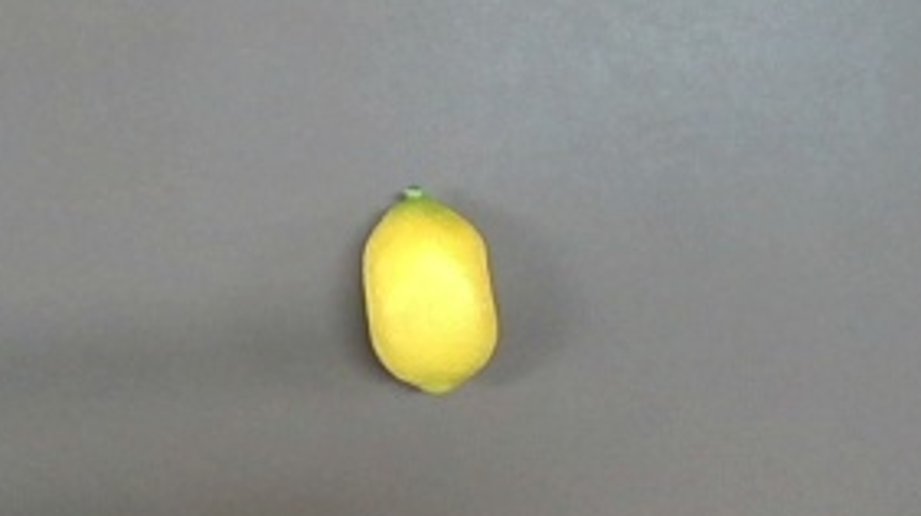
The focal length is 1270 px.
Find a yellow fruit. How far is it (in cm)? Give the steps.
Pixel: (422, 259)
Endpoints: (411, 191), (444, 391)
Span in pixels = √((444 − 411)² + (391 − 191)²) = 203 px
Actual span ≈ 9.2 cm
Distance from the camera = focal length × actual span ÷ span in pixels = 1270 × 9.2 ÷ 203 = 57.6 cm
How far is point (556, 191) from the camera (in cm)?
60.1
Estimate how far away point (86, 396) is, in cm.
62.3
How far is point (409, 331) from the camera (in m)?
0.558
